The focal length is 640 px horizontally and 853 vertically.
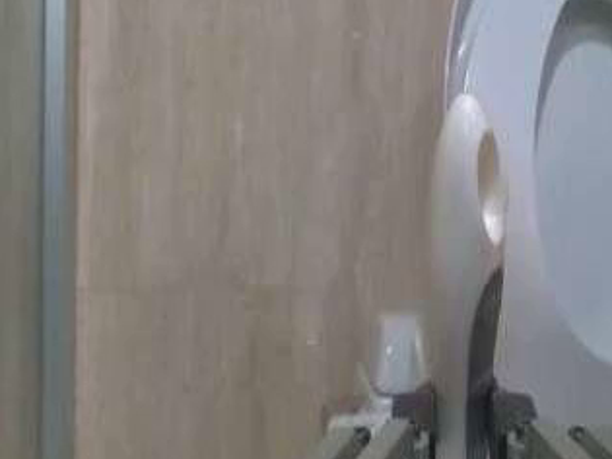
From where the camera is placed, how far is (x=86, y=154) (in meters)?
0.852

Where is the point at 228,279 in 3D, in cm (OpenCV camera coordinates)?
(-9.8, 4.8, 86.8)

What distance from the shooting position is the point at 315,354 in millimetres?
881

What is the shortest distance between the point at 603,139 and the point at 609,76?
0.183 feet

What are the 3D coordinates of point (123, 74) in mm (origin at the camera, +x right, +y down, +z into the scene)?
(-225, -147, 854)

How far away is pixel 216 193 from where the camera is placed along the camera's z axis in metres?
0.867

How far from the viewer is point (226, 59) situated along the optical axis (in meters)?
0.868

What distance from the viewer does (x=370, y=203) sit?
35.06 inches

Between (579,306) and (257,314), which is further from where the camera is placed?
(257,314)

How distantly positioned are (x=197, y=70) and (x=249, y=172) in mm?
118

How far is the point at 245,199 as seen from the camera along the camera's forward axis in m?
0.871

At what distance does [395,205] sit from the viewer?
2.937 feet

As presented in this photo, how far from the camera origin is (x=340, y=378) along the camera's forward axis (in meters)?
0.887

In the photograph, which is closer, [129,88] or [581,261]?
[581,261]

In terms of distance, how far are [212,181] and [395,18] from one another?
0.999 feet

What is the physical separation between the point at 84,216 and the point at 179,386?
0.197 meters

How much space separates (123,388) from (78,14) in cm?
35.2

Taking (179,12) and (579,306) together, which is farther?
(179,12)

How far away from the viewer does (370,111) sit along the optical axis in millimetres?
889

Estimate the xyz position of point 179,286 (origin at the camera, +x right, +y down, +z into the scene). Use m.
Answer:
(-0.158, 0.055, 0.862)

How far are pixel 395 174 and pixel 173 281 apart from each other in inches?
12.33
